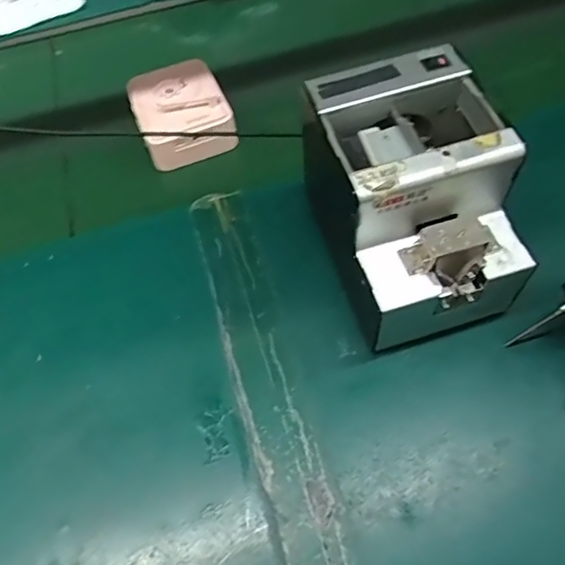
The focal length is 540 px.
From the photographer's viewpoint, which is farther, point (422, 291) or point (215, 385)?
point (215, 385)

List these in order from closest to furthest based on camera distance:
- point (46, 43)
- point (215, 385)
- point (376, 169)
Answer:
point (376, 169), point (215, 385), point (46, 43)

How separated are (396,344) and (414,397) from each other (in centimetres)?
4.5

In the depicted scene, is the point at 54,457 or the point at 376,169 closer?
the point at 376,169

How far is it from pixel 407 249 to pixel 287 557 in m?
0.24

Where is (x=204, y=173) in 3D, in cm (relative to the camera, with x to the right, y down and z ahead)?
(-8.8, -12.2, 60.4)

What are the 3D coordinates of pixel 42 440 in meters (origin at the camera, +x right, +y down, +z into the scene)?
(-0.197, 0.130, 0.443)

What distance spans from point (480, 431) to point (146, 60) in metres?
0.76

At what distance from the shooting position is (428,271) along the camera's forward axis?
0.40 meters

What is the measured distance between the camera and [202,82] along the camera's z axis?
0.62m

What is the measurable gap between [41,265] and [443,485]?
0.41 metres

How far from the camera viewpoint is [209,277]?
50.9 centimetres

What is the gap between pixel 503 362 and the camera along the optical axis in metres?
0.45

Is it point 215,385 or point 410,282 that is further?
point 215,385

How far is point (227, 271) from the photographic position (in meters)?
0.51

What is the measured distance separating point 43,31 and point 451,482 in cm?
76.1

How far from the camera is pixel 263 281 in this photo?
1.615 ft

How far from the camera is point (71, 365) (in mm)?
476

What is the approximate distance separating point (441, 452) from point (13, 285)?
412 mm

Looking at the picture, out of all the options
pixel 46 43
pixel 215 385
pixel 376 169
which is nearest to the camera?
pixel 376 169

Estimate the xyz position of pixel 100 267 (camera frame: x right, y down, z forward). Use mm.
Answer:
(-179, -14, 532)

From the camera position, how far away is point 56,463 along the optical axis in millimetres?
433

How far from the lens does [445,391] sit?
1.434 feet
